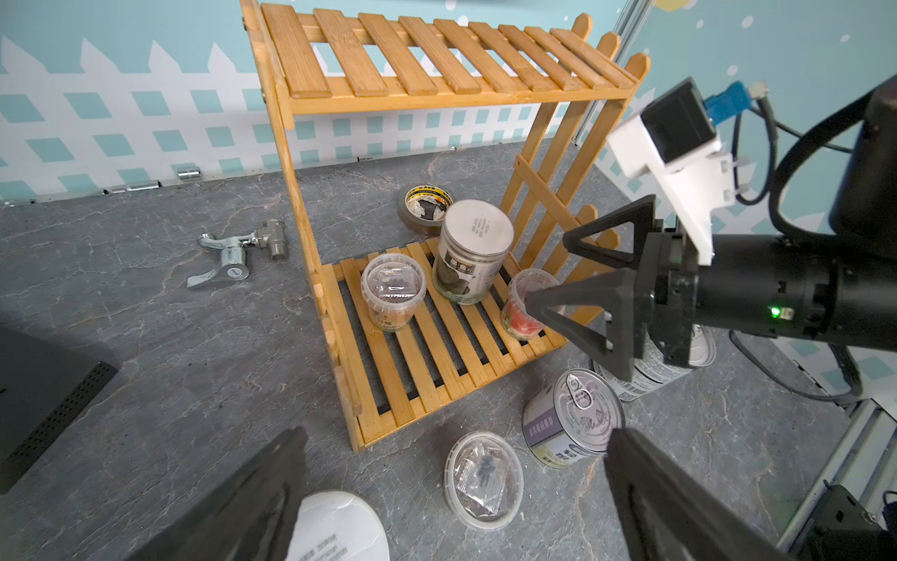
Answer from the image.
Question: left/right distance from the fingertips to the metal tap at [231, 269]
a. right: 26 centimeters
b. left: 26 centimeters
Answer: b.

Question: What's the horizontal offset of the white-lidded jar at [478, 228] from the tool tip in this view?
a. right: 3 centimeters
b. left: 3 centimeters
Answer: a.

Question: Give the distance from the end effector fingertips to the tin at [571, 417].
a. 16 centimeters
b. 24 centimeters
c. 39 centimeters
Answer: b.

Question: If I'm looking through this camera, how far away is the metal tap at [231, 269]?
a. 37 centimeters
b. 168 centimeters
c. 18 centimeters
d. 79 centimeters
Answer: a.

